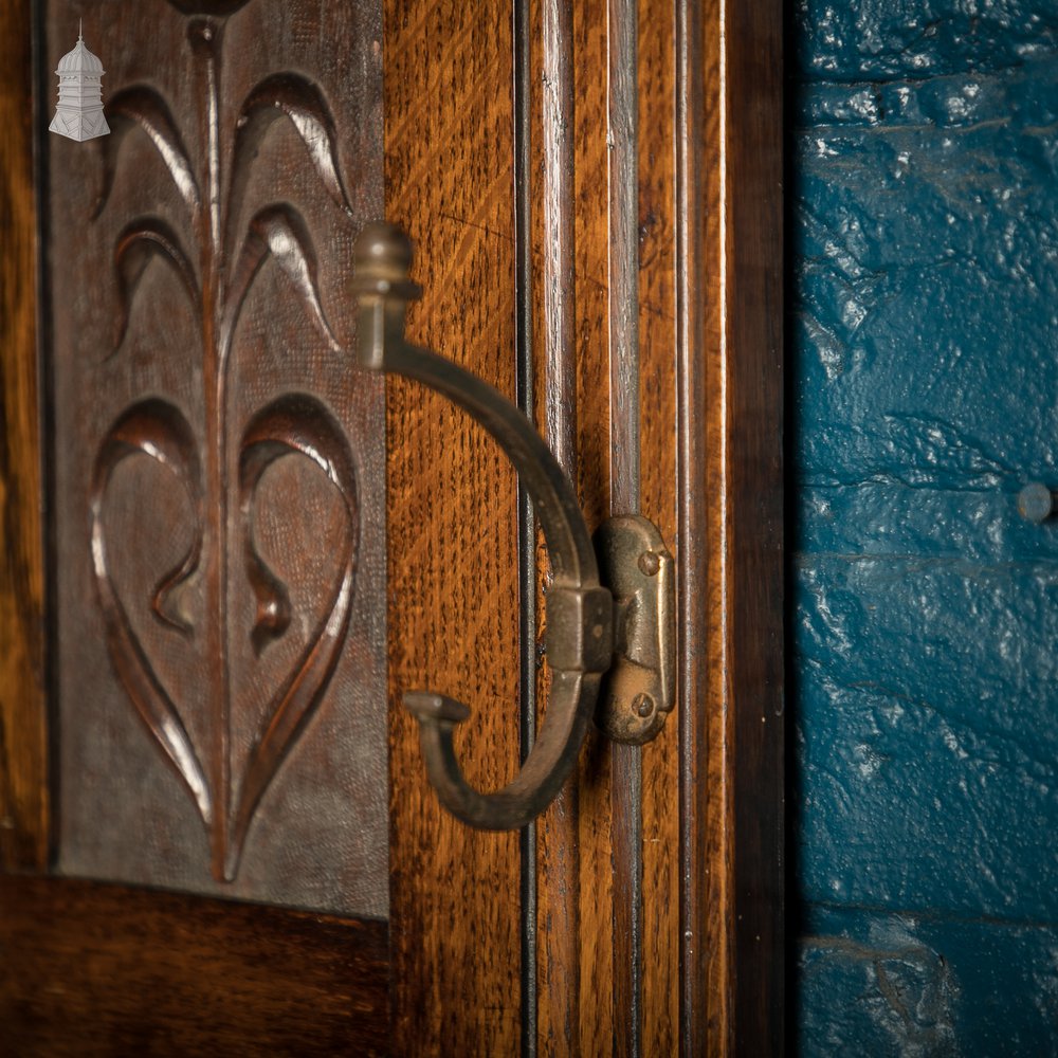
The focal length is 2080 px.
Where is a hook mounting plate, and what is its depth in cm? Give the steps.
Pixel: (637, 628)
Opposite edges: (637, 514), (639, 745)
Span in pixels = √((639 - 637)² + (745 - 514)²) = 231 px
Actual span ≈ 6.5 cm
Distance = focal length · actual span / span in pixels = 2080 · 6.5 / 231 = 58.5 cm
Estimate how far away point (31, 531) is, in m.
0.692
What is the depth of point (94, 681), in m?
0.685
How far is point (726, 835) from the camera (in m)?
0.588
